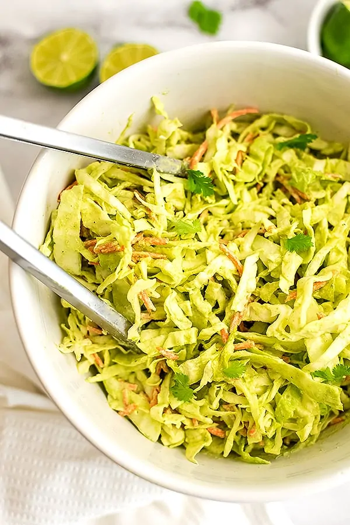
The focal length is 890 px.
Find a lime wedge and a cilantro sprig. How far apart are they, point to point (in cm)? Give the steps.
Lime wedge: at (65, 59), depth: about 67.5 cm
Cilantro sprig: at (297, 142), depth: about 57.2 cm
Difference across the image: about 17.9 cm
Depth difference = 67.5 - 57.2 = 10.3 cm
Distance = sqrt(difference across the image^2 + depth difference^2) = sqrt(17.9^2 + 10.3^2) = 20.7 cm
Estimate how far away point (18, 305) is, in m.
0.509
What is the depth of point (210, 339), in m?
0.531
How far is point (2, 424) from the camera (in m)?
0.642
